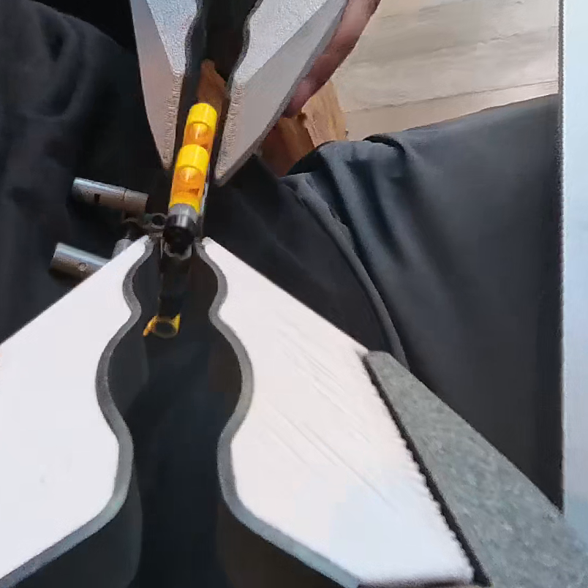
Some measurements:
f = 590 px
What is the distance between point 297,236 and point 268,210, measured point to point? Measure in centimetres. Return JSON. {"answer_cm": 1.8}
Tell me which of point 347,219 and point 268,210 sits nearer to the lens. Return JSON. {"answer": "point 268,210"}
How far into the scene is point 433,521, counting from the camera? Measure in centimetres. Return JSON. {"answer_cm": 7.4}
Estimate how far from the lens point 354,23 is. Measure in centimetres. Return JSON. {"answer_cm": 21.6}
Give the depth of point 236,290 relative to the camera. Measure in centimetres. Return JSON. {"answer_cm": 11.4}
Next: point 297,236 or point 579,144, which is closer to the camera? Return JSON. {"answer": "point 579,144"}
I'm wondering how far point 354,23 is from point 236,290. Measure in centimetres. Return JSON. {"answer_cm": 14.3}
Determine the distance from point 579,144 to point 433,521. Measure in centimetres. Return JSON. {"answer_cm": 16.4}
